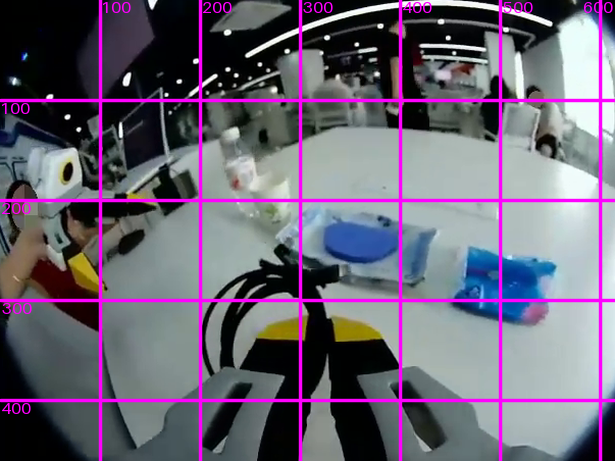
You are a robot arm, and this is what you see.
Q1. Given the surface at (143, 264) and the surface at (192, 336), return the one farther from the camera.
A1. The surface at (143, 264) lies farther out.

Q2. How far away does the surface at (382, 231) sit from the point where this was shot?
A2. Approximately 29.2 cm.

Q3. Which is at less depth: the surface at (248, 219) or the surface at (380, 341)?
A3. The surface at (380, 341) is closer.

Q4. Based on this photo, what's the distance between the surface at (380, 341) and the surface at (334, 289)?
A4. I get 16.8 cm.

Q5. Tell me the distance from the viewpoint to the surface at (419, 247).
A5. That's 23.8 cm.

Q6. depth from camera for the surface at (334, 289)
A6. 24.3 cm.

